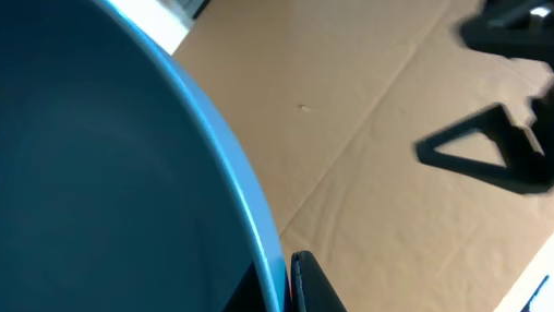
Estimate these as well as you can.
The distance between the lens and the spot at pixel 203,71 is 0.725 metres.
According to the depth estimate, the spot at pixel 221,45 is 0.717 metres from the camera.
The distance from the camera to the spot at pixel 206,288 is 0.123 metres.
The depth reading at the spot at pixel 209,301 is 0.122 metres.
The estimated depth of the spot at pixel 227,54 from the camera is 0.716 metres.
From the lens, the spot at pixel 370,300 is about 0.683 metres away.
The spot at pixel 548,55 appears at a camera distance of 0.144 metres.
